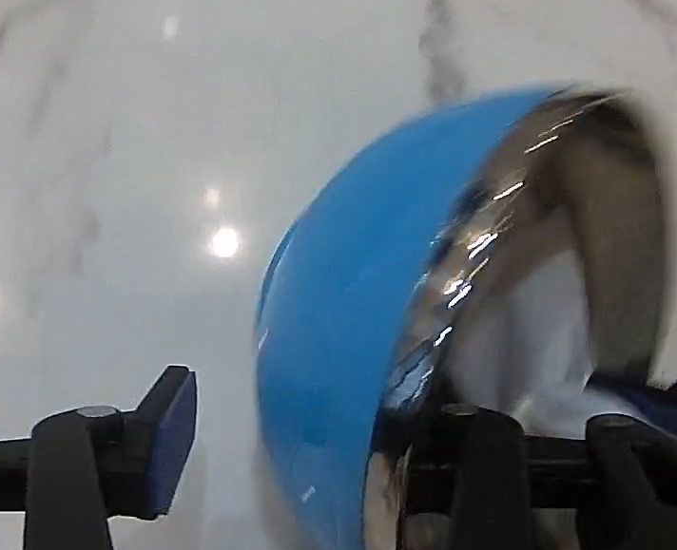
> Estimate the camera's range to point (626, 263). (in millimeters)
189mm
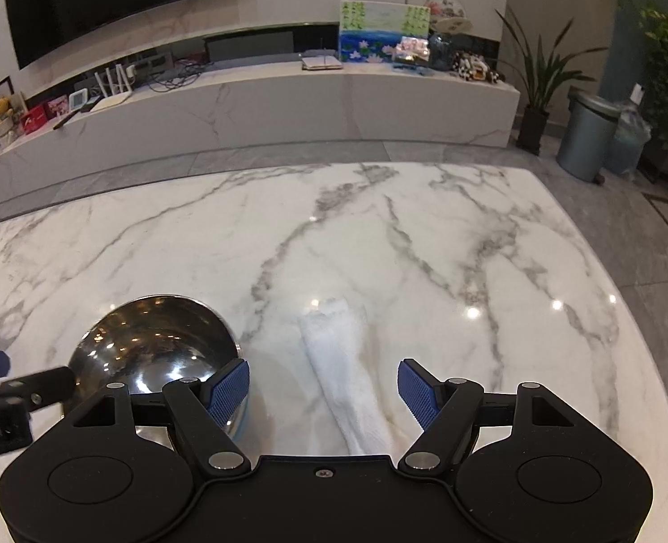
> Estimate the camera's range to point (339, 329). (in millimeters)
262mm
